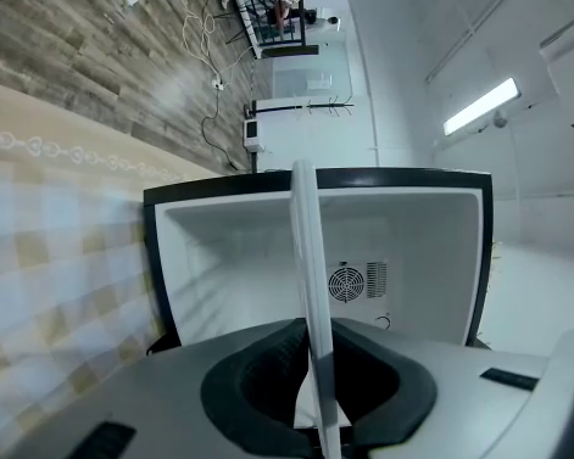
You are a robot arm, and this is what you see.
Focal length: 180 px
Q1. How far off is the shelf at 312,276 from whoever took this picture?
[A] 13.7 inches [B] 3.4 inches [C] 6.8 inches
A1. B

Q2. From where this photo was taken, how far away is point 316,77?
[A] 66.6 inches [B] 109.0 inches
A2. B

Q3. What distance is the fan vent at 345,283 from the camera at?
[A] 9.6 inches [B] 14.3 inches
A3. B

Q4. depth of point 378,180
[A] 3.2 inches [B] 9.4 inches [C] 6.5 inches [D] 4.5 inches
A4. C

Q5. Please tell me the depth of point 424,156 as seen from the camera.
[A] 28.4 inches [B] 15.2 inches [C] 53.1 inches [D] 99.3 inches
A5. D

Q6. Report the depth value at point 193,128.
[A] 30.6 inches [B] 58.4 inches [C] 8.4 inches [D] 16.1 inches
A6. B

